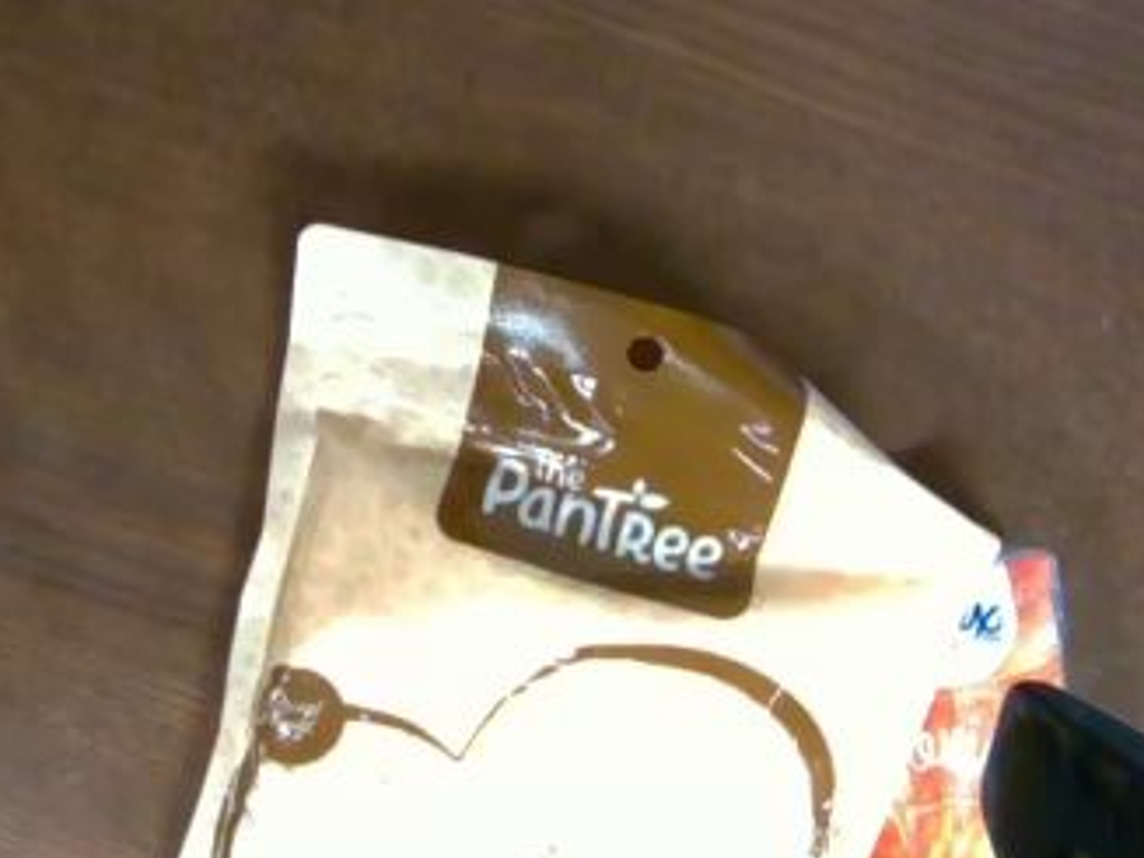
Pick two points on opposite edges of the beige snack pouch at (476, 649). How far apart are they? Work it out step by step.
Real size ~ 15.1 cm
Endpoints: (242, 602), (911, 738)
Size in the image = sqrt((911 - 242)**2 + (738 - 602)**2) = 683 px
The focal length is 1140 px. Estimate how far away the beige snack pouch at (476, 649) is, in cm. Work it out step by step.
Depth = focal length * real size / size in the image = 1140 * 15.1 / 683 = 25.2 cm
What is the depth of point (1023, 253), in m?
0.270
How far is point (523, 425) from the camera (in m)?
0.251
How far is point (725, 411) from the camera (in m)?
0.238
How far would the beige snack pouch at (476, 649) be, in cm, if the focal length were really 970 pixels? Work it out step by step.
Depth = focal length * real size / size in the image = 970 * 15.1 / 683 = 21.4 cm
